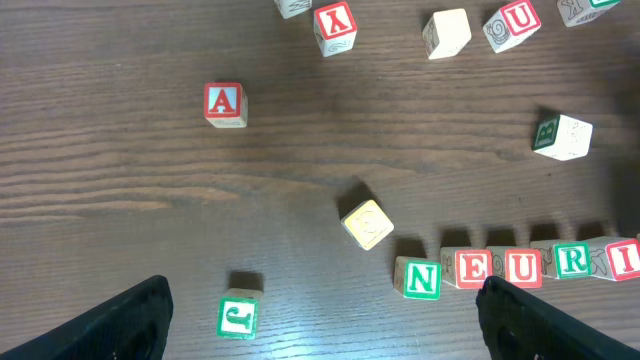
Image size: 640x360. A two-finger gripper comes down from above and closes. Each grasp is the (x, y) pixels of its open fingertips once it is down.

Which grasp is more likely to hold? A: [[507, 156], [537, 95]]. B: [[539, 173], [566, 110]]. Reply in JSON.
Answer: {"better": "B", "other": "slips"}

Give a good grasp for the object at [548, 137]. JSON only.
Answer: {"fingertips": [[543, 178], [559, 105]]}

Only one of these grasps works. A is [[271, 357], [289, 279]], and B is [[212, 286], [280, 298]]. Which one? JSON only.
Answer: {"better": "B", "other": "misses"}

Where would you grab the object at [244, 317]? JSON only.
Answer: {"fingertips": [[212, 305], [274, 314]]}

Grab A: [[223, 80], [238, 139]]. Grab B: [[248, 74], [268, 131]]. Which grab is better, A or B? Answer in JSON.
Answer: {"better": "A", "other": "slips"}

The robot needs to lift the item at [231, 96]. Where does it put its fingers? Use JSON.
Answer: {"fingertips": [[200, 110], [260, 110]]}

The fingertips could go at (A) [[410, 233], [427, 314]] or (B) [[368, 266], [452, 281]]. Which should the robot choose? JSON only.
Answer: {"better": "A", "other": "blocked"}

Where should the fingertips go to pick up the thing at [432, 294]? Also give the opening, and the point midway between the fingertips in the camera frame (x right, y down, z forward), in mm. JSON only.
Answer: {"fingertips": [[412, 234], [412, 315]], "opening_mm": 68, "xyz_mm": [78, 81, 280]}

